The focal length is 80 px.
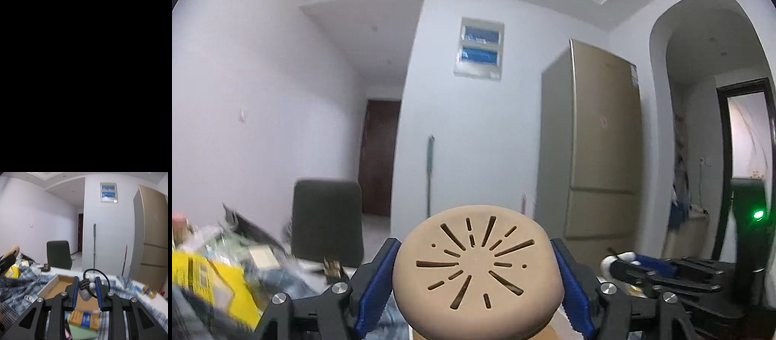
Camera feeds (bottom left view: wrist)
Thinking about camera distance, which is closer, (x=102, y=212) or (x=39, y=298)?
(x=39, y=298)

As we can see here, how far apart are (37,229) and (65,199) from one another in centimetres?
176.0

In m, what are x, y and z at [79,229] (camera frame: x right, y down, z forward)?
(-0.244, -1.417, 4.120)

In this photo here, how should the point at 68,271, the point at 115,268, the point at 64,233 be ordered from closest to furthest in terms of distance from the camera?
the point at 68,271, the point at 115,268, the point at 64,233

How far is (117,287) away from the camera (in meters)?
0.331

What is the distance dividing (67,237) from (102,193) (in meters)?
2.420

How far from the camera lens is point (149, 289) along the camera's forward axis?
279 millimetres

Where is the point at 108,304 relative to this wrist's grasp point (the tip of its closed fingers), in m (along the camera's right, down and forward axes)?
(0.020, 0.008, -0.061)

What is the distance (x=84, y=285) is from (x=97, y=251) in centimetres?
135.6

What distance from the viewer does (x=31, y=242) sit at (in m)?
1.658

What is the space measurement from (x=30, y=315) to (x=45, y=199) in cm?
260.7

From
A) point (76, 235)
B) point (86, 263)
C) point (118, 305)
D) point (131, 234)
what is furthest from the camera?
point (76, 235)

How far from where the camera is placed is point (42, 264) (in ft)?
6.882

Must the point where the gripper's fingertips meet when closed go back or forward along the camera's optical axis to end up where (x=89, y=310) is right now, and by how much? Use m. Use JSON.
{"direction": "forward", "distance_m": 0.073}

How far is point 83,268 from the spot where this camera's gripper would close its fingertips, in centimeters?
149.6

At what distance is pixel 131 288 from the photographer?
1.081 feet

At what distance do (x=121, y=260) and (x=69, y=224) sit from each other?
2.768m

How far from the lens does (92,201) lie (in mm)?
1247

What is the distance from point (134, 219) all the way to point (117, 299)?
1.463 metres

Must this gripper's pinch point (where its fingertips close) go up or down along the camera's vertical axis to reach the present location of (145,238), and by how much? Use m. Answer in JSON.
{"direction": "up", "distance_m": 0.252}

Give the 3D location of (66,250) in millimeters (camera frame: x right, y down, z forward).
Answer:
(-265, -79, 1202)

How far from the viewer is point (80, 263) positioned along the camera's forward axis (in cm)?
293.3

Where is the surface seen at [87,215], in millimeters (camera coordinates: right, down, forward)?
(55, -752, 1349)

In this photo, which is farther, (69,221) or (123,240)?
(69,221)

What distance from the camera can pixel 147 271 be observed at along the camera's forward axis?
767 mm

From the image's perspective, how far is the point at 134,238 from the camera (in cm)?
116.4

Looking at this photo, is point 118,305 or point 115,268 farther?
point 115,268
